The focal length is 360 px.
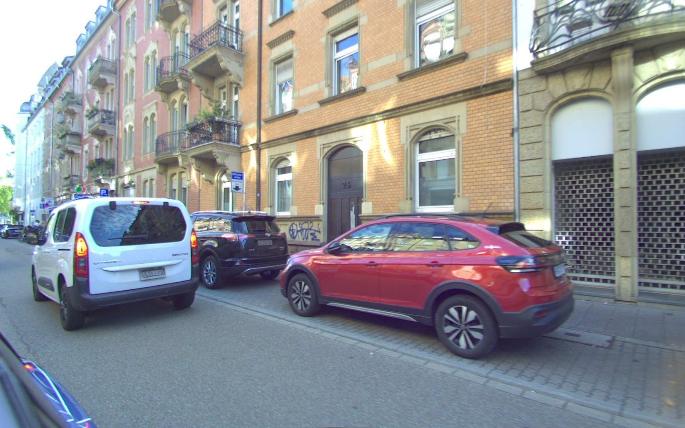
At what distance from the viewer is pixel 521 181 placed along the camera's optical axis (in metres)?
6.96

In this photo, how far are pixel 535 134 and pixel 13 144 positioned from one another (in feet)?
305

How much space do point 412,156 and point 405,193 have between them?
2.99ft

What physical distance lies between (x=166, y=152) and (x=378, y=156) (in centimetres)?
1333

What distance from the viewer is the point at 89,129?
2594cm

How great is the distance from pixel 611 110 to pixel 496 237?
4499 millimetres

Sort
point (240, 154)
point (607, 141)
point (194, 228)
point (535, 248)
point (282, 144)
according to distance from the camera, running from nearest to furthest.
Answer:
point (535, 248) < point (194, 228) < point (607, 141) < point (282, 144) < point (240, 154)

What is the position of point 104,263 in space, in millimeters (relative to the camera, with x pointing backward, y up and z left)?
(-4772, -656, 3121)

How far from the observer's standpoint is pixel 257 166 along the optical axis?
42.5ft

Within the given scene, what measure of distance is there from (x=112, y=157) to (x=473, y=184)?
2619 centimetres

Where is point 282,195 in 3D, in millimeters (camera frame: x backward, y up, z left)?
(-12977, 618, 1997)

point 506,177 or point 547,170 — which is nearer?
point 547,170

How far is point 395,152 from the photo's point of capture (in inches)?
355

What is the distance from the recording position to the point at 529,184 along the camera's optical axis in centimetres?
684

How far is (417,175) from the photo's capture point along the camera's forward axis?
29.0ft

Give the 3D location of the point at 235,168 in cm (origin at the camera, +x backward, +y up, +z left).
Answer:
(-1338, 163, 382)

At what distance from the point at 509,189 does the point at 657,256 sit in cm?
257

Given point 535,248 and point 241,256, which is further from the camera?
point 241,256

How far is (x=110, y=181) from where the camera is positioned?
2471 centimetres

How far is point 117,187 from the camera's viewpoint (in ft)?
78.9

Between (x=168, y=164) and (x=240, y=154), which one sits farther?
(x=168, y=164)

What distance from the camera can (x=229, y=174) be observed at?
12.2m

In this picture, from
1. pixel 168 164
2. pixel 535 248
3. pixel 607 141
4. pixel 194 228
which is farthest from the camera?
pixel 168 164
